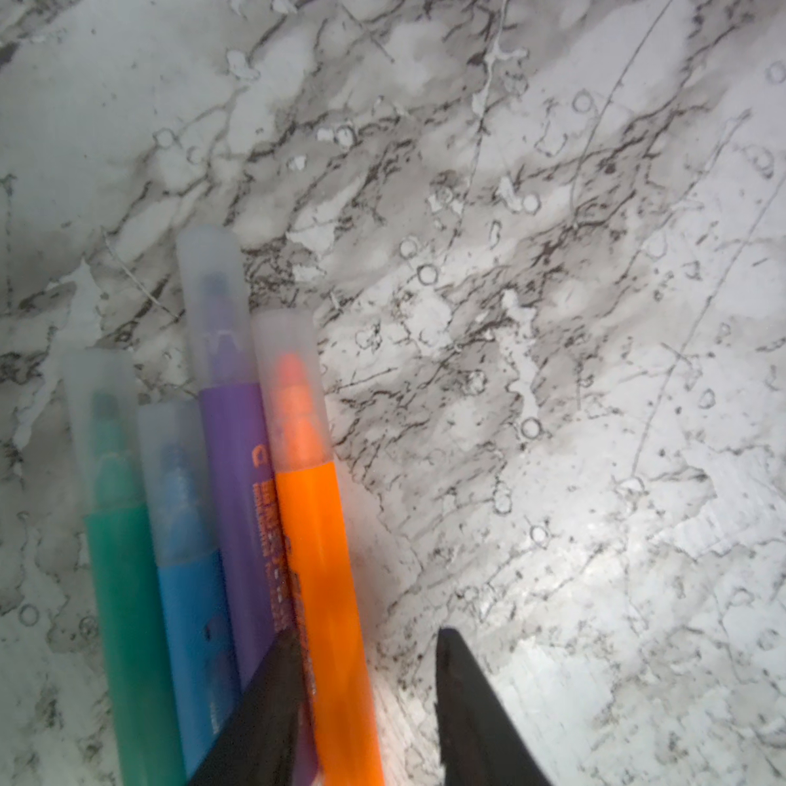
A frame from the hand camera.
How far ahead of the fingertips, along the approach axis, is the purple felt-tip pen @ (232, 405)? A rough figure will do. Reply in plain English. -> Around 32 mm forward.
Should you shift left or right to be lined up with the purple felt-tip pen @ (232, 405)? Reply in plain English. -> The purple felt-tip pen @ (232, 405)? left.
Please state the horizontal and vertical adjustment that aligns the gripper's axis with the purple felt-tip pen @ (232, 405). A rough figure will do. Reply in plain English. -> In the gripper's frame, pointing the fingers straight at the purple felt-tip pen @ (232, 405) calls for a shift of 31 mm to the left and 39 mm up.
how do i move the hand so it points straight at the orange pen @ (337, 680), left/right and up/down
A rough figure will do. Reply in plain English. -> Correction is 6 mm to the left and 15 mm down.
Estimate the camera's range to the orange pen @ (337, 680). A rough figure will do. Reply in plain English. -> Somewhere near 104 mm.
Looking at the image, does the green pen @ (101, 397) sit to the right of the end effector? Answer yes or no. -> no
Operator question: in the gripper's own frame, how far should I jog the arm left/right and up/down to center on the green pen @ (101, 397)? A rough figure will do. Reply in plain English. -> The sideways and vertical offset from the gripper's axis to the green pen @ (101, 397) is 68 mm to the left and 37 mm up.
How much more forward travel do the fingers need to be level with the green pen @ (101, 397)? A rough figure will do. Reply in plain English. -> Around 39 mm forward.
